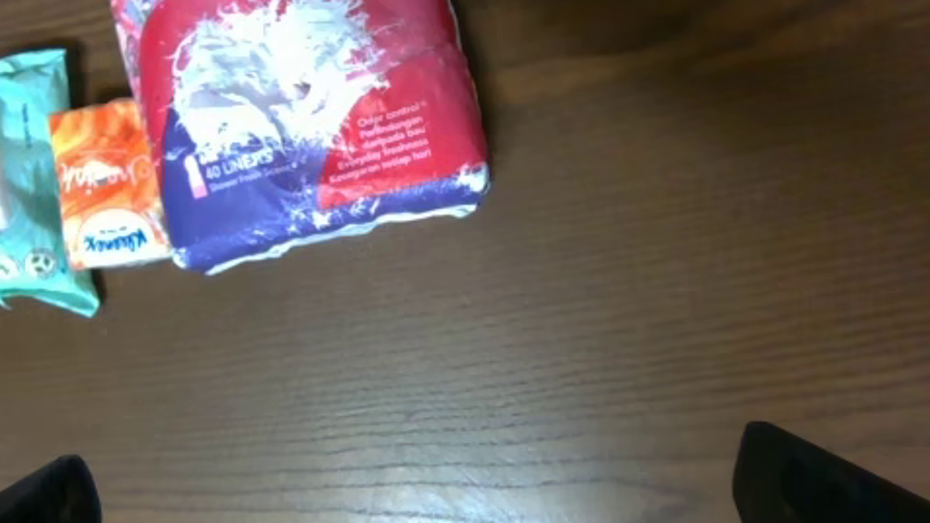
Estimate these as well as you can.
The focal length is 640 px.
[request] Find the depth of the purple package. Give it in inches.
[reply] 9.0 in
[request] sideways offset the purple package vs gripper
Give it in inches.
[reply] Left 1.5 in
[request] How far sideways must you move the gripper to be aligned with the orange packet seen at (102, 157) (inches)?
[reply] Left 5.2 in
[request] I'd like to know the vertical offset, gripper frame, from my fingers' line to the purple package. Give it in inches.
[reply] Up 1.6 in
